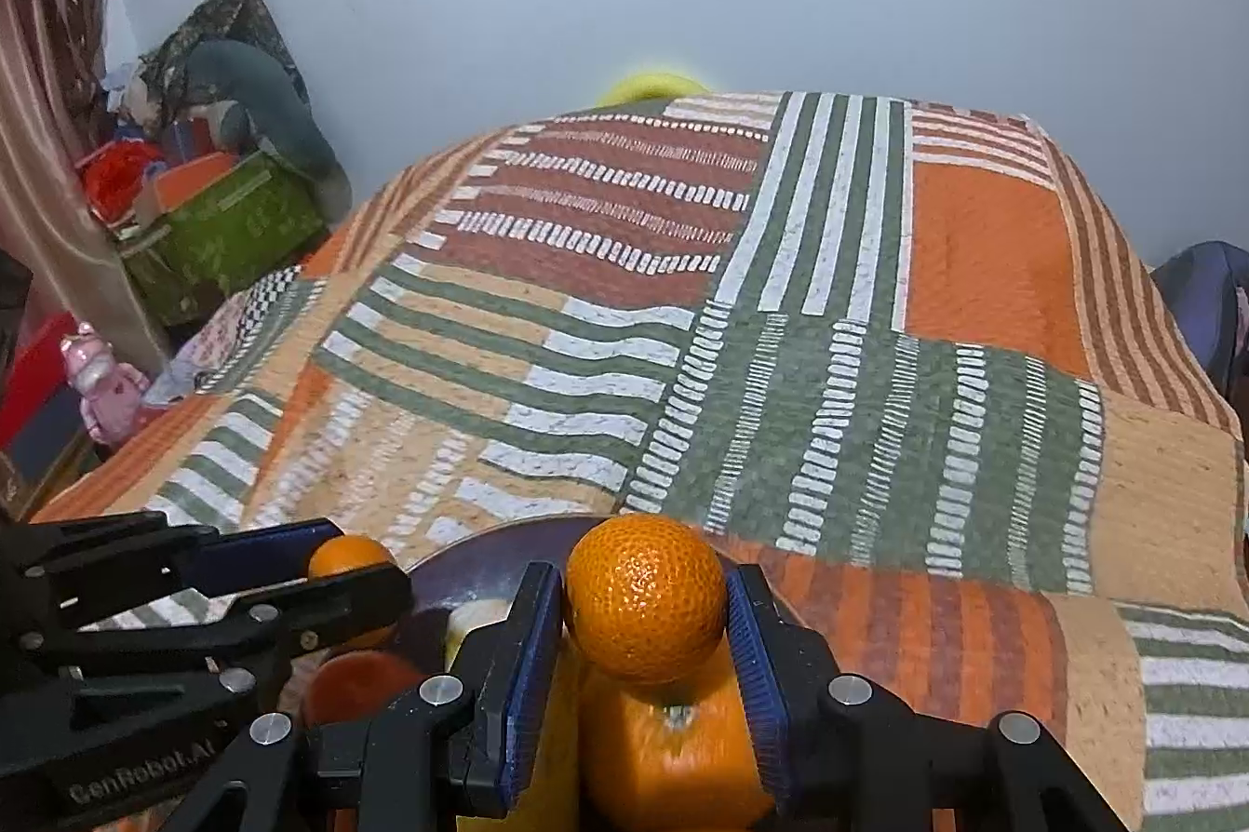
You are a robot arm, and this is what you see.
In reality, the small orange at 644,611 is 34 mm wide.
